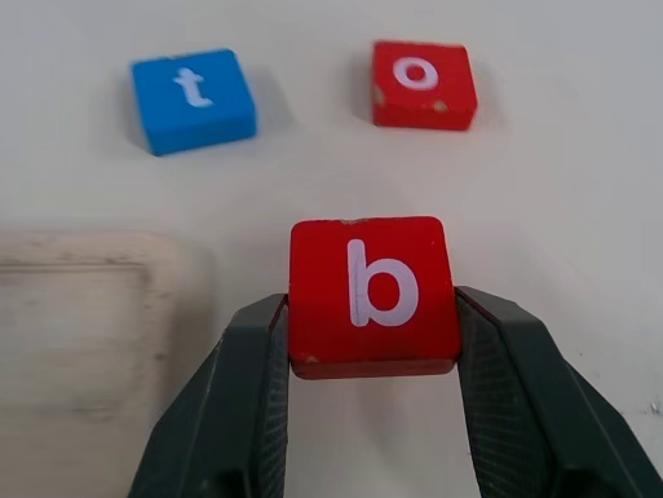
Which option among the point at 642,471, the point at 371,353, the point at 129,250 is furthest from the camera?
the point at 129,250

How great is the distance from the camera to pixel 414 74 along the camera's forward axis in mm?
154

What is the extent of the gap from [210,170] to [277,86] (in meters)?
0.040

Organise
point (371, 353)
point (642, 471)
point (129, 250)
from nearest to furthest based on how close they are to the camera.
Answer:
point (642, 471) → point (371, 353) → point (129, 250)

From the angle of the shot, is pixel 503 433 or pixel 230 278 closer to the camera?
pixel 503 433

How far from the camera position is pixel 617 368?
12.0 centimetres

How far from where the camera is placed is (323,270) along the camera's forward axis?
0.099 metres

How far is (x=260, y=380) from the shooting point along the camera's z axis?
67 millimetres

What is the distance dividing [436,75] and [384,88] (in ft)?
0.057

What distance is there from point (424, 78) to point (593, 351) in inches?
3.52

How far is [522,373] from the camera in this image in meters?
0.067

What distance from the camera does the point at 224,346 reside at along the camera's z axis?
2.88 inches

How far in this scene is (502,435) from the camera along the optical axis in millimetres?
71

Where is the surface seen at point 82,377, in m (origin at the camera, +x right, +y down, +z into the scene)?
(-0.053, 0.027, 0.108)

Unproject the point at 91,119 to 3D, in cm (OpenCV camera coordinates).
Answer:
(-6.9, -3.7, 14.9)

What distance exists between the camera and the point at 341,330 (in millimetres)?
92

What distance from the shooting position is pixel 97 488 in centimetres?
9.6

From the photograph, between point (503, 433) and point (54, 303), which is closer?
point (503, 433)

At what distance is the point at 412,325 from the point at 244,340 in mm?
33

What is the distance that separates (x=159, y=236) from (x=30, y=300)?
32 millimetres

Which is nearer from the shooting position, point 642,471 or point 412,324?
point 642,471

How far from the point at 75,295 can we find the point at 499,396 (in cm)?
9.5

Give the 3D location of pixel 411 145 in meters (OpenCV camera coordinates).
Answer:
(0.024, -0.031, 0.153)
